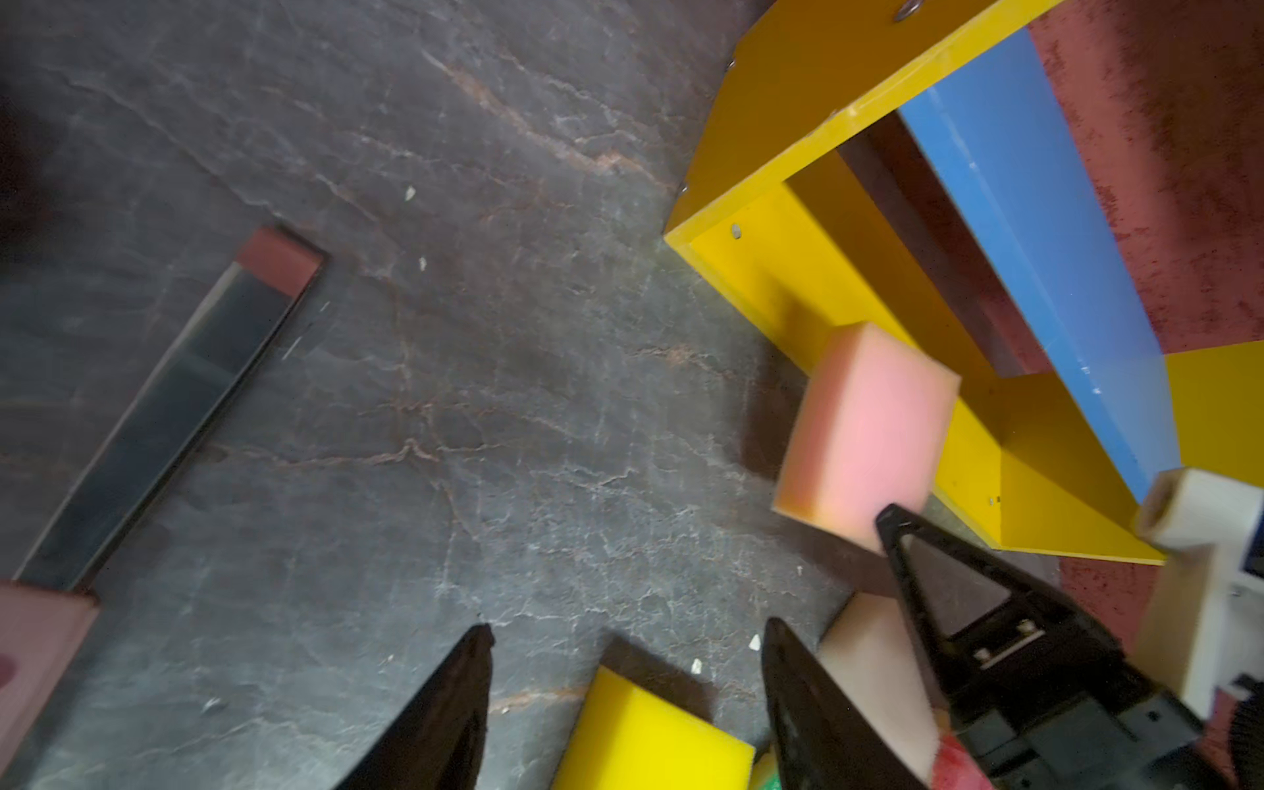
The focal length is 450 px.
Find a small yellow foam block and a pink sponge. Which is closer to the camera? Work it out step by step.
Small yellow foam block: at (638, 744), depth ≈ 18.4 cm
Pink sponge: at (875, 413), depth ≈ 22.7 cm
Compare the depths: 18.4 < 22.7
Answer: small yellow foam block
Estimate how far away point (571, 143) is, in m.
0.244
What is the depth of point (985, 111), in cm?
20.1
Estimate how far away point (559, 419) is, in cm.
21.7
